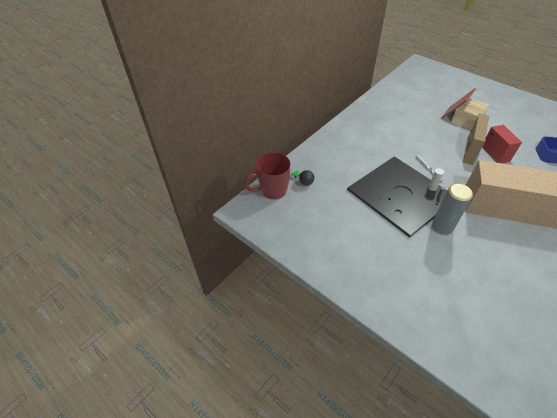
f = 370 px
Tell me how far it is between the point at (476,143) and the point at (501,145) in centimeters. 8.9 centimetres
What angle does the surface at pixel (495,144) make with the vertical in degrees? 0°
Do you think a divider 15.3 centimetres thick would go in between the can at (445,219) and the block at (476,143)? yes
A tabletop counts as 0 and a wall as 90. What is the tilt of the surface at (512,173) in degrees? 0°
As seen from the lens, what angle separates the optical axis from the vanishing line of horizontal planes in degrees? 50°
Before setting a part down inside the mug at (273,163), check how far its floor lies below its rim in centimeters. 9.2 centimetres
